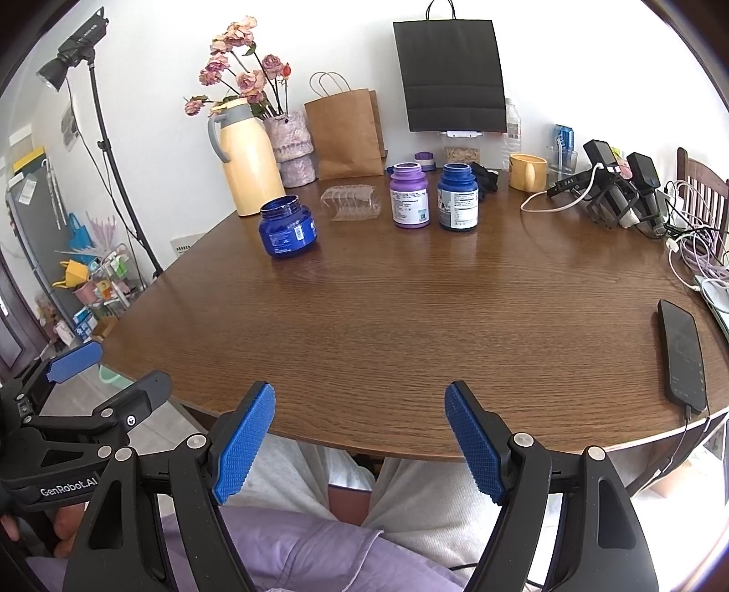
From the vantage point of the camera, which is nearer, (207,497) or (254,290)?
(207,497)

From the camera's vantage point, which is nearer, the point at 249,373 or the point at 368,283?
the point at 249,373

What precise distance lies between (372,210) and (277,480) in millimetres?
442

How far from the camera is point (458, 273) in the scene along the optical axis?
1.061 ft

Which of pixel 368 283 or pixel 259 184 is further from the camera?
pixel 259 184

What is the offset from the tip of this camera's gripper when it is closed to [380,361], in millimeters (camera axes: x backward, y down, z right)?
(-115, 11, 17)

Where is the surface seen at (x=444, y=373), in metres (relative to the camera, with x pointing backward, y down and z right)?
(-0.222, 0.055, 0.069)

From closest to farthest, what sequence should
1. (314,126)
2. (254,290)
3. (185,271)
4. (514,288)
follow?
1. (514,288)
2. (254,290)
3. (185,271)
4. (314,126)

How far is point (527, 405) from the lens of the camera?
18.1 cm

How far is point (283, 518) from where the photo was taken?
20.5 cm

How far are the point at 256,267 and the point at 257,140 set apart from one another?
0.375m

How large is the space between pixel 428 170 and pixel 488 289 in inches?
21.97

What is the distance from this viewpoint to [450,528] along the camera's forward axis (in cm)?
20.4

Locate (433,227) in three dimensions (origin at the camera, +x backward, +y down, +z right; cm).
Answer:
(-42.4, -12.7, 11.6)

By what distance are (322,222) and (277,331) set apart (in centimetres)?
28.3

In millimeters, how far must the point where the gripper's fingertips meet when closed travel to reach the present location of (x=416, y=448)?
88

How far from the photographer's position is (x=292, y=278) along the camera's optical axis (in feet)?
1.236

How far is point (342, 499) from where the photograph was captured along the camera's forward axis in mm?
341

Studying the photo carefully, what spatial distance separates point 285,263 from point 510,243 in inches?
13.16

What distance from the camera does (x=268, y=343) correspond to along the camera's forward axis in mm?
286

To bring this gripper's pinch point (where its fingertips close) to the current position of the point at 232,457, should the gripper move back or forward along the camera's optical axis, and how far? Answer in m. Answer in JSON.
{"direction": "back", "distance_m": 0.060}

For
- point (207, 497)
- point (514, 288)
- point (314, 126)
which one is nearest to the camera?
point (207, 497)

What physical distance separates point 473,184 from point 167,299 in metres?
0.532

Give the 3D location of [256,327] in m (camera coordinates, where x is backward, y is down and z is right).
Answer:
(-0.311, 0.022, -0.121)

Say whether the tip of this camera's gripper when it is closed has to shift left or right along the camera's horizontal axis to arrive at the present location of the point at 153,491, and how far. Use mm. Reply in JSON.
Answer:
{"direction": "left", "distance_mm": 65}

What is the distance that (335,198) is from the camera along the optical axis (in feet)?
1.509

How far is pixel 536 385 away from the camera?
0.192 m
